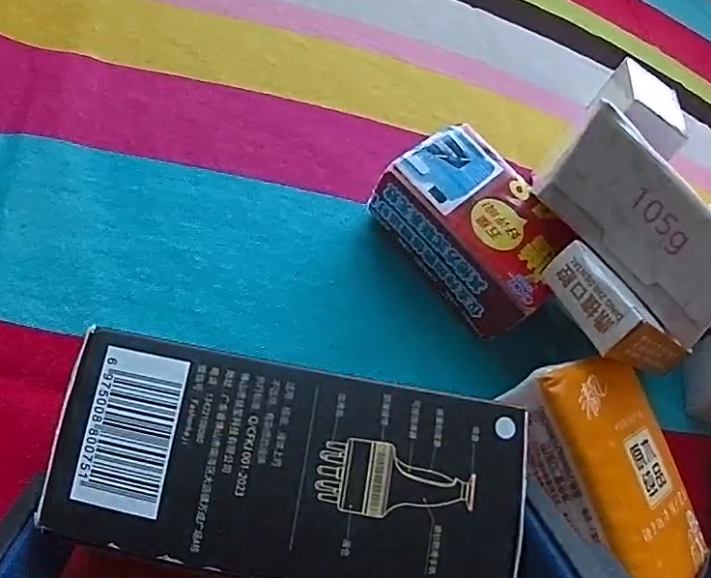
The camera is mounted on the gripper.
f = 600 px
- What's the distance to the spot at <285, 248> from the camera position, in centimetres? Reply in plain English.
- The camera sees the spot at <285, 248> at a depth of 17.3 cm.
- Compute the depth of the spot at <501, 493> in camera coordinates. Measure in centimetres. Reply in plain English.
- The distance between the lens and the spot at <501, 493> is 9.3 cm.
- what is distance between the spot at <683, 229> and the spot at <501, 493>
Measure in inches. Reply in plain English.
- The spot at <683, 229> and the spot at <501, 493> are 3.8 in apart.
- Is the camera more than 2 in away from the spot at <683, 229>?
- Yep.
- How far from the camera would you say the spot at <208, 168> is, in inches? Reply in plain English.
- Looking through the camera, the spot at <208, 168> is about 7.0 in away.
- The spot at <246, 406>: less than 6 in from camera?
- Yep.
